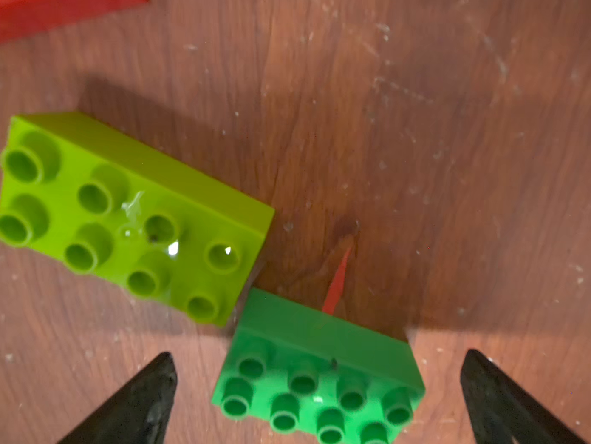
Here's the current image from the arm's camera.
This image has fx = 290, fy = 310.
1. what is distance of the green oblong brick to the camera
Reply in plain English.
88 mm.
